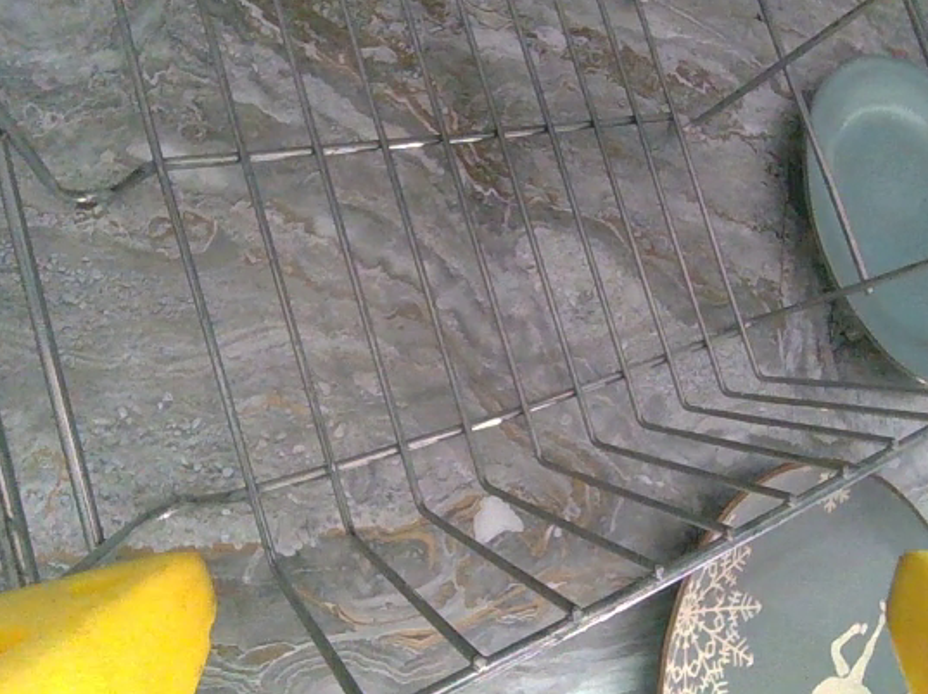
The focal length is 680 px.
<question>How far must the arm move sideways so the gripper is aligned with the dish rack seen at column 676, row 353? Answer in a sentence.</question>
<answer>The lateral offset of the dish rack from the gripper fingertips is 63 mm right.</answer>
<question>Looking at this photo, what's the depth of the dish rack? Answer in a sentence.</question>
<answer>The dish rack appears at a camera distance of 334 mm.</answer>
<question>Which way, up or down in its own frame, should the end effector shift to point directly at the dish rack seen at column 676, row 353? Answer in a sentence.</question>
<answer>To aim directly at the dish rack seen at column 676, row 353, the end effector must shift, in its own frame, down.</answer>
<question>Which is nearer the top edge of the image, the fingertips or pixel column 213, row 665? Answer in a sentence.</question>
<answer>The fingertips are nearer the top of the image than pixel column 213, row 665.</answer>
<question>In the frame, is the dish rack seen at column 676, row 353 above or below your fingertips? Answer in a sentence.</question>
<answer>The dish rack seen at column 676, row 353 appears above the fingertips in the frame.</answer>
